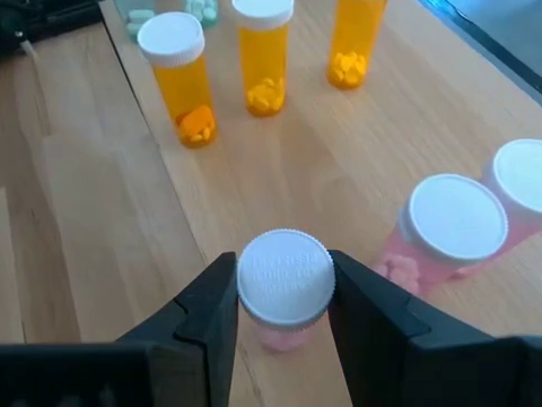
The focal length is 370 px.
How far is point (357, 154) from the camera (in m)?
0.19
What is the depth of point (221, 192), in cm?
18.0
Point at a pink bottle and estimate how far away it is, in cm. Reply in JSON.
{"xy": [449, 232], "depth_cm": 9.9}
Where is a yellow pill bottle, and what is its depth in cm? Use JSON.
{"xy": [171, 39], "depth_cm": 14.4}
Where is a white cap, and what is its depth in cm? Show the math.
Location: (286, 273)
Endpoints: (286, 230), (286, 328)
Span in pixels = 328 - 230 = 98 px
Real span ≈ 2.6 cm
Distance = focal length · real span / span in pixels = 370 · 2.6 / 98 = 9.8 cm
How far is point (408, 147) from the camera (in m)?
0.19
